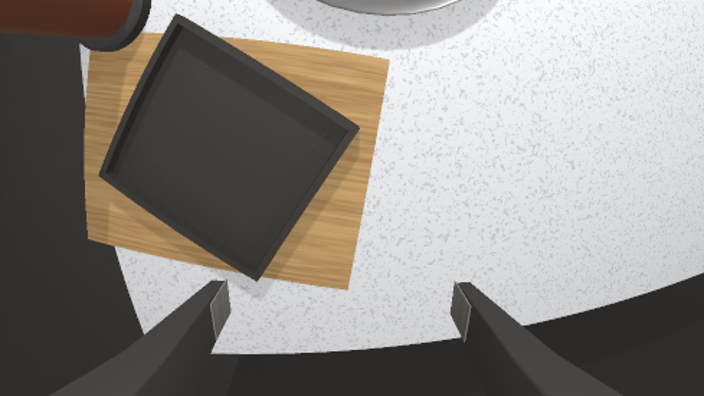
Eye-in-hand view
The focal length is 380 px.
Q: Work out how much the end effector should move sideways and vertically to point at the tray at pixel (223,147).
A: 10.9 cm to the left, then 4.5 cm up
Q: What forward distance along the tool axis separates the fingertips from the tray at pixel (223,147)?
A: approx. 19.2 cm
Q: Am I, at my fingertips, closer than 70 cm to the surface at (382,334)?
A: yes
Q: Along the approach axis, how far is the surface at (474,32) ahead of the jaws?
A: approx. 19.2 cm
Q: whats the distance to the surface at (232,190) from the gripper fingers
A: approx. 22.0 cm
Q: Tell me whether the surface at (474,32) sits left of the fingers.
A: no
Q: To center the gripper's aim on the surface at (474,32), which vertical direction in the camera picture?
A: up
